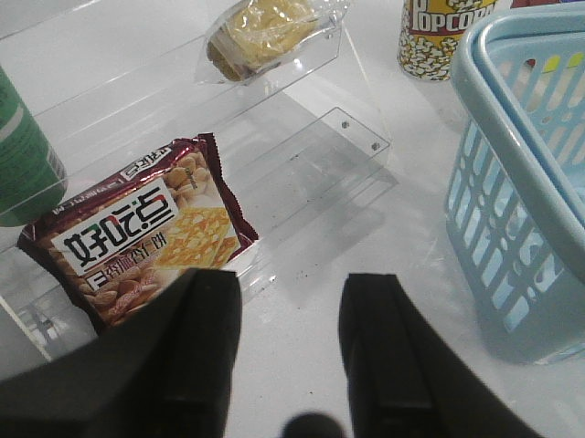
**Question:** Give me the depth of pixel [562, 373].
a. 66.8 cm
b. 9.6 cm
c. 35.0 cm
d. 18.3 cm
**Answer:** c. 35.0 cm

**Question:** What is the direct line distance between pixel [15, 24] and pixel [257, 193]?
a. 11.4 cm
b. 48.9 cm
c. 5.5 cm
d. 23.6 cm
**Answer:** b. 48.9 cm

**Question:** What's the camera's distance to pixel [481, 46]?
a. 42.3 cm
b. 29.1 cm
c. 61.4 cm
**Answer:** b. 29.1 cm

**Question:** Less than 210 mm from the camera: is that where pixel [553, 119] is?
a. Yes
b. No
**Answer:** b. No

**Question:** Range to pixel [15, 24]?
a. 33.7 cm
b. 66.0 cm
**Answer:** b. 66.0 cm

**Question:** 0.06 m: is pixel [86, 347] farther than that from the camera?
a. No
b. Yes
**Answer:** b. Yes

